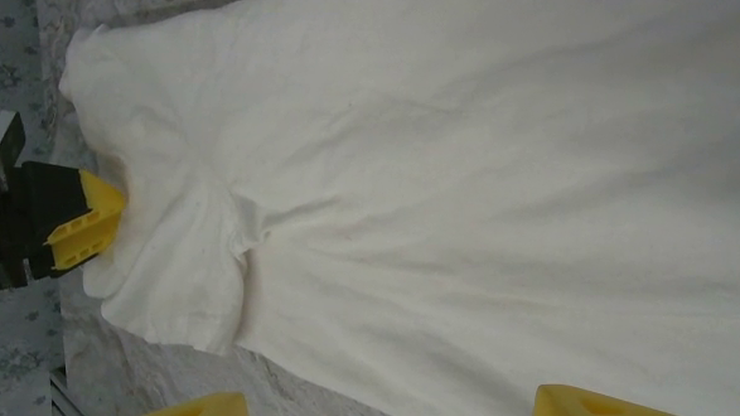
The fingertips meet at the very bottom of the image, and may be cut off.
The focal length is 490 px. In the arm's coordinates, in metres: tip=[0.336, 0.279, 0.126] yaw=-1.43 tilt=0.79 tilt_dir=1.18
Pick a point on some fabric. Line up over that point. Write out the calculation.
Fabric: at (456, 179)
Going straight down, the gripper lands at: (590, 303)
Offset right in the picture ≈ -0.053 m
Offset up in the picture ≈ 0.045 m
Picture right, in the arm's axes = (cos(yaw), sin(yaw)) = (cos(-1.43), sin(-1.43)) = (0.140, -0.990)
Picture up, in the arm's axes = (-sin(yaw), cos(yaw)) = (0.990, 0.140)
Move = offset right × picture right + offset up × picture up = -0.053 × (0.140, -0.990) + 0.045 × (0.990, 0.140) = (0.037, 0.059) m
Goal = tip + move = (0.336, 0.279) + (0.037, 0.059) = (0.373, 0.338) m
Distance to move = √(0.037² + 0.059²) = 0.070 m
Lined up before moving (within 0.02 m)? 0.070 ≥ 0.02, so no
